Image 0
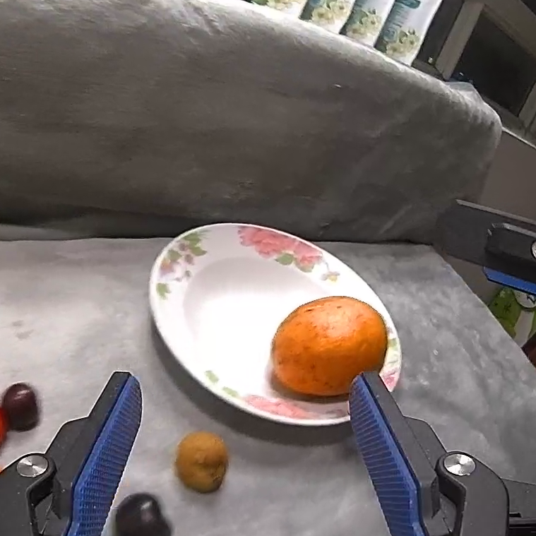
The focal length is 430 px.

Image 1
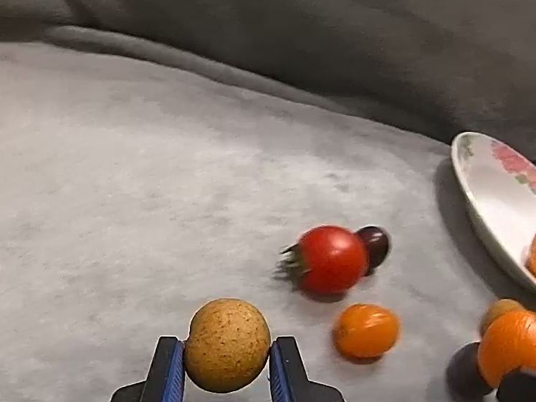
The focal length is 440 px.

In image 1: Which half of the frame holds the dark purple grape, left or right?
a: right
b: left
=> a
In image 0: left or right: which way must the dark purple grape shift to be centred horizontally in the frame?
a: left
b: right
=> b
